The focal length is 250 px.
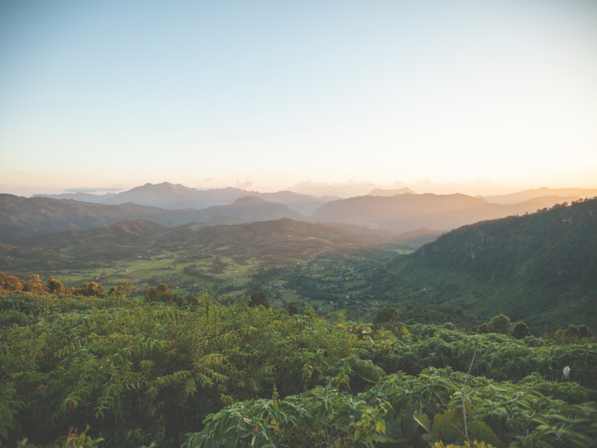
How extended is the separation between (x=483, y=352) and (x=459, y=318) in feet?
214

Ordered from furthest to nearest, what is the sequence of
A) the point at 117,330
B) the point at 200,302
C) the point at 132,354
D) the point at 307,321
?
the point at 307,321 > the point at 200,302 > the point at 117,330 > the point at 132,354

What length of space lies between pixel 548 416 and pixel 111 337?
628 cm

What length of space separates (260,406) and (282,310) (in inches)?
298

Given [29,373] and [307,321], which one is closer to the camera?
[29,373]

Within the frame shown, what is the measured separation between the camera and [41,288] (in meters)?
29.3

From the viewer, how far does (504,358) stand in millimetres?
5217

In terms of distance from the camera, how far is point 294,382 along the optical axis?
4.75m

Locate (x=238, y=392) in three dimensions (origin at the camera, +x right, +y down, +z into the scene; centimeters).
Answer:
(-105, 291, 418)

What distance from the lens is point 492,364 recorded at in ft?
17.1

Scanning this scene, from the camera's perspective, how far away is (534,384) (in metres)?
3.72

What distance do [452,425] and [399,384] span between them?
129cm

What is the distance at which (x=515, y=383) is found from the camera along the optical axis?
4.74 metres

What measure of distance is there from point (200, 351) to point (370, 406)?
3.04m

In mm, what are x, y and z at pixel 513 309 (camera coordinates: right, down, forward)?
(55652, 22336, 64497)

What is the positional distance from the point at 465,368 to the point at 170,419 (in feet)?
20.1

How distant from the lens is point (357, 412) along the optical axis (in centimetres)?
289

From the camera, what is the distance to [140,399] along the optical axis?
374cm

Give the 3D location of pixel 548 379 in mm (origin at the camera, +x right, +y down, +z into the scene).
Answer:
(4663, 2921, 4648)

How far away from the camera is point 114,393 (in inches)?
138

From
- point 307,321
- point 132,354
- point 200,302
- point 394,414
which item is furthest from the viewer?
point 307,321

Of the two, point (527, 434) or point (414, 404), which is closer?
point (527, 434)

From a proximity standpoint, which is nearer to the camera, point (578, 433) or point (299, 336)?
point (578, 433)
